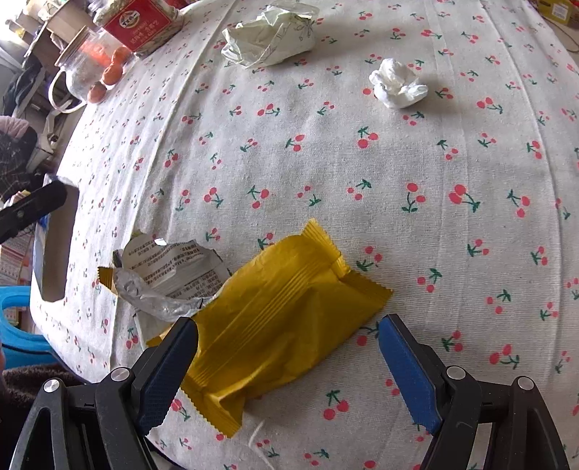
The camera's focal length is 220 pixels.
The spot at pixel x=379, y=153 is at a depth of 13 cm.
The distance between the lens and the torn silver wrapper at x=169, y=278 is 13 cm.
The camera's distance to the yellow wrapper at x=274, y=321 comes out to 11 cm.
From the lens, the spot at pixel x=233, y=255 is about 15 cm away.
